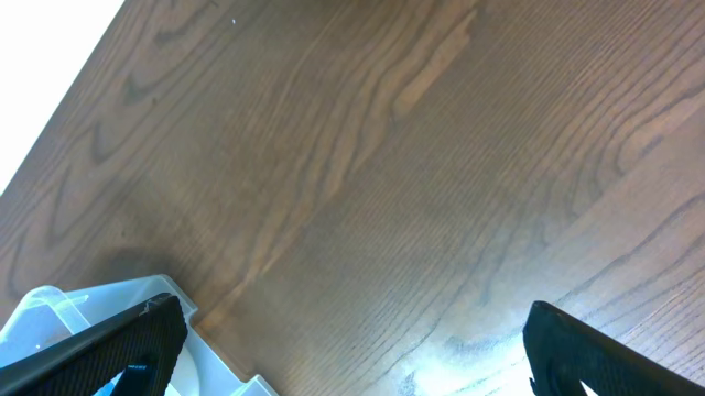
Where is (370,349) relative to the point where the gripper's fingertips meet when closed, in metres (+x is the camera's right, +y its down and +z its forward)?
(0.022, 0.123, 0.273)

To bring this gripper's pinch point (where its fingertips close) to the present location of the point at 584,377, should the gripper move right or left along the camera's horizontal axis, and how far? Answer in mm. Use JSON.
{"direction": "right", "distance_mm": 48}

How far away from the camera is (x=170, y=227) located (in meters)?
0.425

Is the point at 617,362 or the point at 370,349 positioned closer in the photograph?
the point at 617,362

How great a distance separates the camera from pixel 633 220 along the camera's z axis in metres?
0.303

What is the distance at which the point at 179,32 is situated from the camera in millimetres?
412

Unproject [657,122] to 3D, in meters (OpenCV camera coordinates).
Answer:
(0.258, -0.062, 0.296)

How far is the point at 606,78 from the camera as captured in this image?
0.304 meters

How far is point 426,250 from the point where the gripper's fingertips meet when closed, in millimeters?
266

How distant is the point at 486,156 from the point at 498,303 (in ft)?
0.452

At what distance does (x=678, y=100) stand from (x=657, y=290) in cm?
16.0

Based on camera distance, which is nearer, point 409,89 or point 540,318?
point 540,318

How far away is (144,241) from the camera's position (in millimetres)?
436

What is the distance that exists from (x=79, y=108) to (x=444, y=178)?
0.461 metres

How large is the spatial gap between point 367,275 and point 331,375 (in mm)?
118

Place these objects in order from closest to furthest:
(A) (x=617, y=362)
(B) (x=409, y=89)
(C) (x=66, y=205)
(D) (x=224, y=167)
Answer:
(A) (x=617, y=362)
(B) (x=409, y=89)
(D) (x=224, y=167)
(C) (x=66, y=205)

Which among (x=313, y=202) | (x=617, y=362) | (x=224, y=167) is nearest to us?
(x=617, y=362)

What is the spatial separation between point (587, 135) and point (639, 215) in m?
0.080

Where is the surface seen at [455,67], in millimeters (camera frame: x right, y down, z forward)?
(100, -122, 335)

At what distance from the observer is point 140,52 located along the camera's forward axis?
16.79 inches

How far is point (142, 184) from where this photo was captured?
43.3 cm

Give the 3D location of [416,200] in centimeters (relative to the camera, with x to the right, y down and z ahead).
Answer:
(6.6, 0.4, 35.0)

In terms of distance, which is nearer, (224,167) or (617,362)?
(617,362)

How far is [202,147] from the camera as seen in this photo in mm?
410

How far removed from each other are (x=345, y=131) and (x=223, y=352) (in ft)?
0.954

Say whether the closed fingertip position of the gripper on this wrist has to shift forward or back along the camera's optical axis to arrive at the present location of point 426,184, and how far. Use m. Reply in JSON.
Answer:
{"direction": "forward", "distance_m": 0.252}

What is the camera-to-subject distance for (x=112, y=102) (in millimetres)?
440
